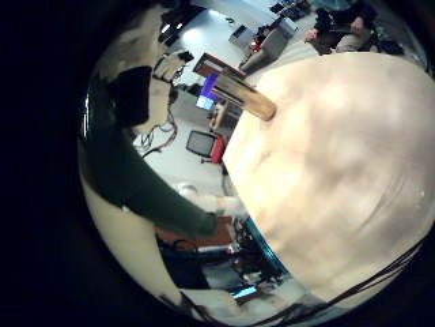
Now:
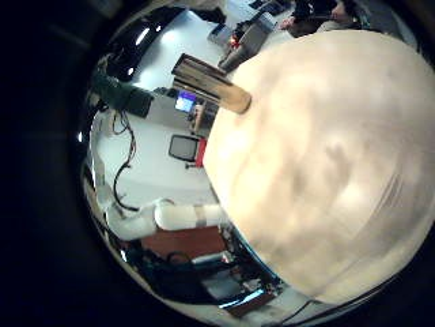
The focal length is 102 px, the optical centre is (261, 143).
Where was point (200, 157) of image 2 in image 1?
[216, 154]
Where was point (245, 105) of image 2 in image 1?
[270, 113]
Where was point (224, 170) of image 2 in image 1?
[246, 168]
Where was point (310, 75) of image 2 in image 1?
[330, 95]
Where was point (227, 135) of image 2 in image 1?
[251, 137]
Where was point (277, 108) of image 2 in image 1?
[300, 120]
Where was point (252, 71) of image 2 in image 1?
[276, 81]
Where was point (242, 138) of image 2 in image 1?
[266, 142]
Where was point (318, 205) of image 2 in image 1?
[326, 201]
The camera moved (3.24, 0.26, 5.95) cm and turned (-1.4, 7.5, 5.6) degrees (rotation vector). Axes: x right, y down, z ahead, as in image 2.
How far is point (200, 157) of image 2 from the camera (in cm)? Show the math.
Match in image 1: (216, 154)
Lens distortion: too large to triangulate
Estimated depth: about 153.1 cm
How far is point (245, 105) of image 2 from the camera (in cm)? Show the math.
Match in image 1: (270, 113)
Lens distortion: small
With the camera's turn undone = (270, 113) rotated by (1.4, -7.5, -5.6) degrees = (254, 110)
Parallax in x = 254 - 245 = 9 px, too small to triangulate
Estimated depth: about 36.8 cm
